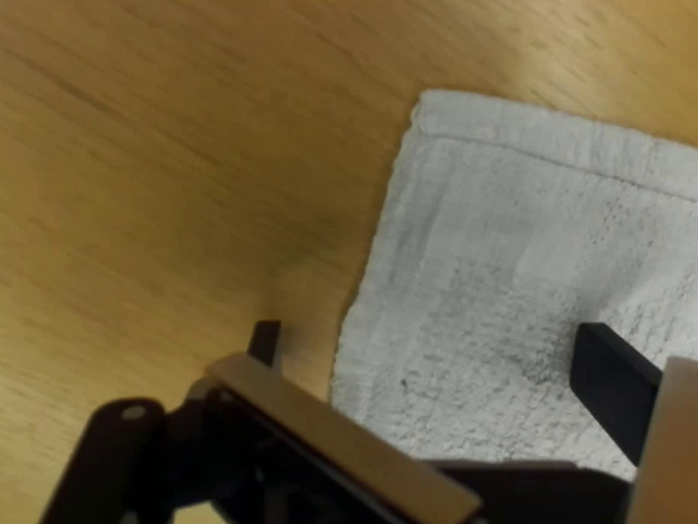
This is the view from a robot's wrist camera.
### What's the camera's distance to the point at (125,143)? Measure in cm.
Around 14.4cm.

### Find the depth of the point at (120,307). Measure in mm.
Around 157mm.

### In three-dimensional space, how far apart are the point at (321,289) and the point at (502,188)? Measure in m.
Around 0.058m.

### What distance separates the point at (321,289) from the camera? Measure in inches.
Around 6.2in.

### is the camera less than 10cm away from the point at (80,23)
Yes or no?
No.

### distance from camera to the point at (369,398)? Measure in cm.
Around 16.9cm.

